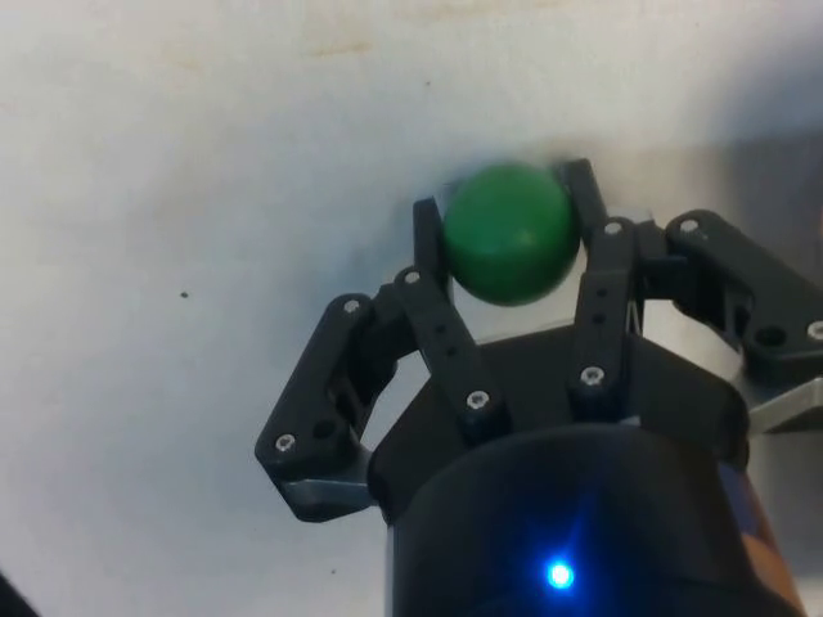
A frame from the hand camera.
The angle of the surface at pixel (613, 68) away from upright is 90 deg.
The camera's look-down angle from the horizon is 51 deg.
